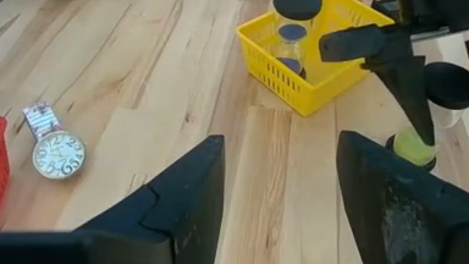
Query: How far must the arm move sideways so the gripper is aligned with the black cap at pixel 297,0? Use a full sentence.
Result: The left-right offset of the black cap at pixel 297,0 with respect to the end effector is 34mm right.
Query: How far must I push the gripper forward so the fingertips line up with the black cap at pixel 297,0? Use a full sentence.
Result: The remaining forward travel before the fingers are even with the black cap at pixel 297,0 is 276mm.
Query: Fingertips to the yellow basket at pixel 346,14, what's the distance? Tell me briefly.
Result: Distance from the fingertips to the yellow basket: 386mm.
